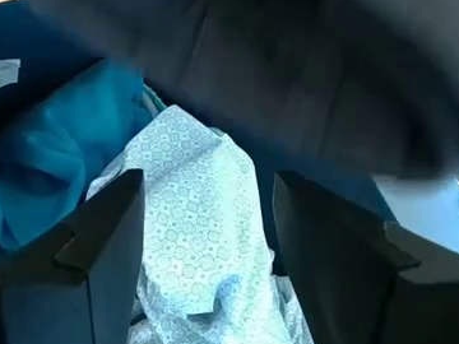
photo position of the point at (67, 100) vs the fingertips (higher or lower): higher
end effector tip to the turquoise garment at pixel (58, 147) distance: 21.7cm
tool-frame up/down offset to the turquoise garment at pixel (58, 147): 6.7cm down
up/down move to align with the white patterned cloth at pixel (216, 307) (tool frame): 12.6cm down
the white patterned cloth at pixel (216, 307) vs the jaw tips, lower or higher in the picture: lower
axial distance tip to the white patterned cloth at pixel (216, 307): 8.8cm
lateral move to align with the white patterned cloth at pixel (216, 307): 1.5cm right
